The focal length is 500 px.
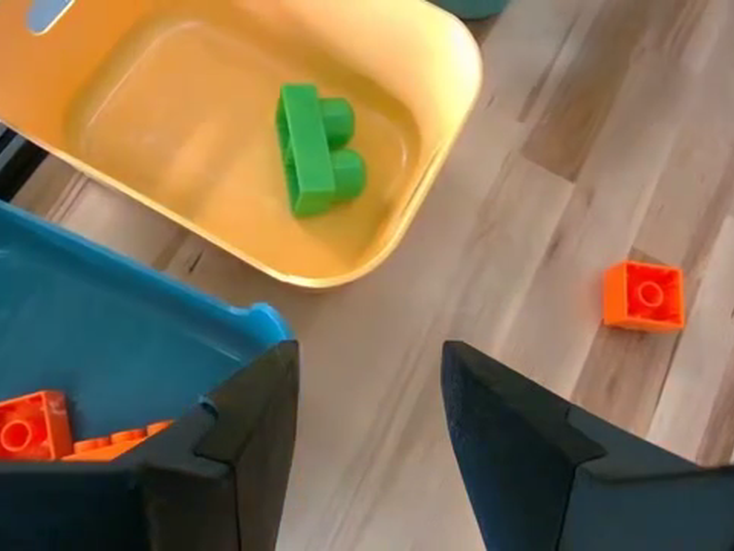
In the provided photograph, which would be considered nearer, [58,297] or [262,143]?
[58,297]

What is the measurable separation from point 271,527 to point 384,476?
0.184 meters

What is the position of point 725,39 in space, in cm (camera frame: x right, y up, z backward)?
(23.9, 15.8, -34.8)

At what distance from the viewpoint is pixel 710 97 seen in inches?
13.14

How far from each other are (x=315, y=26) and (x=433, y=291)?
0.158 meters

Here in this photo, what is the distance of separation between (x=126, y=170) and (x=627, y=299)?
0.932ft

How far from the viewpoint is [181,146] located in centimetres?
27.8

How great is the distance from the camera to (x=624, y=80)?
0.330m

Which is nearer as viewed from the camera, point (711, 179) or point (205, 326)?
point (205, 326)

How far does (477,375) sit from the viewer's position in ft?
0.291

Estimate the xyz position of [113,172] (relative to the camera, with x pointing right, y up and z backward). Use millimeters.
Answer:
(-142, 58, -269)

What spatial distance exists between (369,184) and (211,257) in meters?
0.098

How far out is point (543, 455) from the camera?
0.068m

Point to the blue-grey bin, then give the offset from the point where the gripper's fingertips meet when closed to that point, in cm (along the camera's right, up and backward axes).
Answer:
(8, 337), offset (-18.5, -1.1, -12.8)

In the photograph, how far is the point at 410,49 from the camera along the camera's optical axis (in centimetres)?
25.0

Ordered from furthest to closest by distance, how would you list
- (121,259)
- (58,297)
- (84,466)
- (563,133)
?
(563,133) > (58,297) > (121,259) > (84,466)

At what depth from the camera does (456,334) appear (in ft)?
0.895

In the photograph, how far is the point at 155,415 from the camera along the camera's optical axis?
0.239 m
